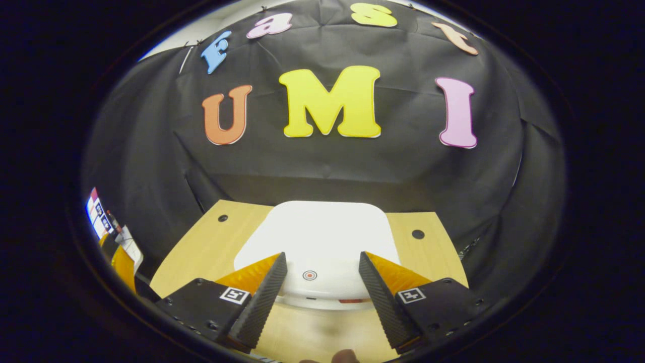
<question>Please estimate how far the wooden desktop at x=201, y=252 lies from the surface at x=212, y=184. Report lengths in meters.</question>
<answer>0.464</answer>
<question>Which one is closer up, the surface at x=247, y=161 or the surface at x=288, y=125?</question>
<answer>surface at x=288, y=125</answer>
<question>Less than 0.3 meters from the camera: is that where the surface at x=224, y=186 is? Return a boolean.</question>
<answer>false</answer>
<question>depth from camera for the wooden desktop at x=201, y=252
Report lengths in meters.</question>
<answer>0.442</answer>
<question>So how much further back is the surface at x=212, y=184 than the surface at x=269, y=260, then? Report lengths in meters.</question>
<answer>0.623</answer>
<question>What's the z-distance of the surface at x=248, y=222 from the camera? Report lengths in meters.</question>
<answer>0.633</answer>
